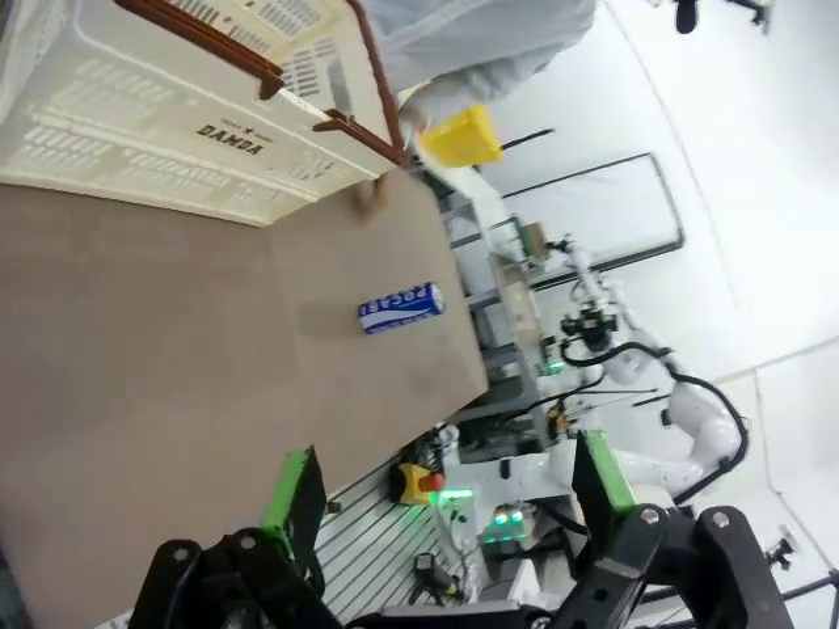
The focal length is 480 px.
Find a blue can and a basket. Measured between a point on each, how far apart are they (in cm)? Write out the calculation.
Blue can: at (421, 302), depth ≈ 70.9 cm
Basket: at (159, 104), depth ≈ 26.4 cm
Difference in the image plane ≈ 21.3 cm
Depth difference = 70.9 - 26.4 = 44.5 cm
Straight-line distance = √(difference in the image plane² + depth difference²) = √(21.3² + 44.5²) = 49.3 cm
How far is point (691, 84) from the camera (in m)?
3.829
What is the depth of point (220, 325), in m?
0.466
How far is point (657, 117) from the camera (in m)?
4.014
